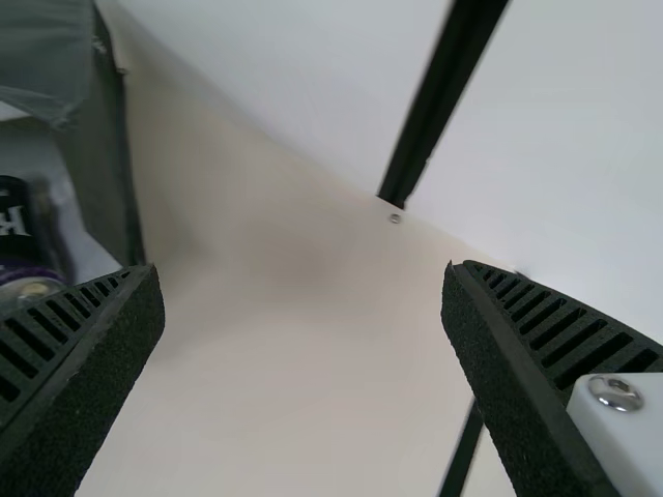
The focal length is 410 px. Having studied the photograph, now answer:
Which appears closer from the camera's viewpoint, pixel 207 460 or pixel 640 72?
pixel 640 72

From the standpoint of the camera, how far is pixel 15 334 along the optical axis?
3.05 inches

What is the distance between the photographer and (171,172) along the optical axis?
493 mm

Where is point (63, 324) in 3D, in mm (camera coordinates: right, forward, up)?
(-56, 84, -16)

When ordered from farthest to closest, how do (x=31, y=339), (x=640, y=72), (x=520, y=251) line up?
(x=520, y=251), (x=640, y=72), (x=31, y=339)

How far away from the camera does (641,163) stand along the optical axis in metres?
0.334

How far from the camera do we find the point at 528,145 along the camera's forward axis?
14.66 inches

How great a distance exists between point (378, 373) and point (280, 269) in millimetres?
150

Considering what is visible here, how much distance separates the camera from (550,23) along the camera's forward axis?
0.971ft

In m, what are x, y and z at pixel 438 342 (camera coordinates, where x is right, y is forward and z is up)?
(0.113, 0.432, -0.100)

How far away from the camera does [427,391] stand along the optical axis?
40.3 centimetres

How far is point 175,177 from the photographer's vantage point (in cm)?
49.0

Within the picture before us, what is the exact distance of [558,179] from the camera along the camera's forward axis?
0.382 m

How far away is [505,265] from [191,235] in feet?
1.224

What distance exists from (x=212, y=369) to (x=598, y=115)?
399 mm

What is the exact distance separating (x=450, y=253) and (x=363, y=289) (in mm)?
124

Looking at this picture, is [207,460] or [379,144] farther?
[379,144]

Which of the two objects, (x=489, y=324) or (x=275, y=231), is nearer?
(x=489, y=324)

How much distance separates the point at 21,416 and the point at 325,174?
1.585ft

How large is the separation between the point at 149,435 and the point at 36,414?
334 mm

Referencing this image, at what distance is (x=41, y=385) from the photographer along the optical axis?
0.222 ft

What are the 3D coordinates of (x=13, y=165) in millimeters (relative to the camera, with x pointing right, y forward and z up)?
(-353, 447, 92)

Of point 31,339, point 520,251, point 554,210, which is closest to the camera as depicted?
point 31,339
